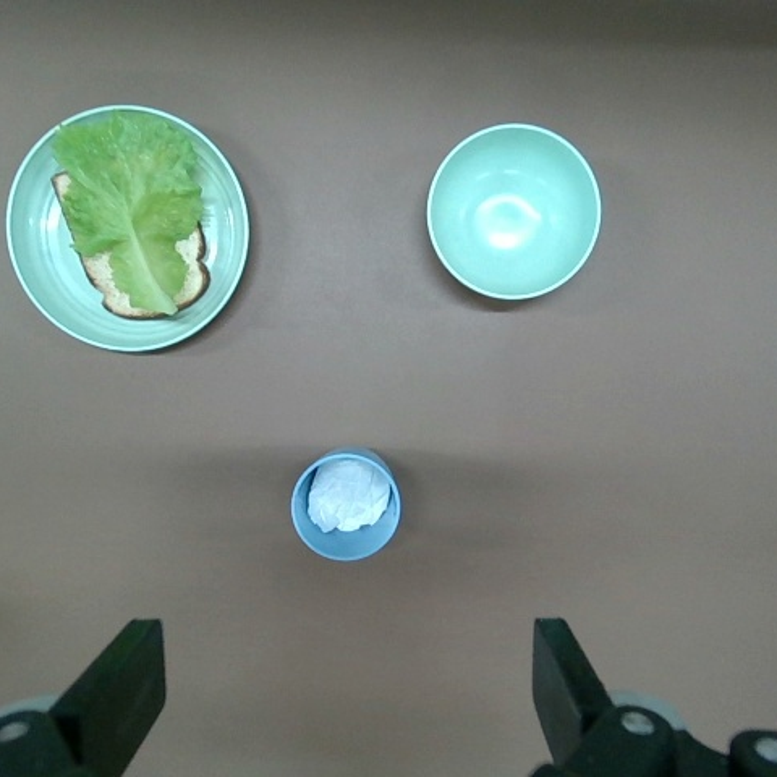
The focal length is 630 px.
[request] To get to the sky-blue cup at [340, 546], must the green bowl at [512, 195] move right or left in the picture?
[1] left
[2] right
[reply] 1
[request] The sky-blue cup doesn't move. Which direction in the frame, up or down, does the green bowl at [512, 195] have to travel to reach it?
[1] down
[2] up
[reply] 1
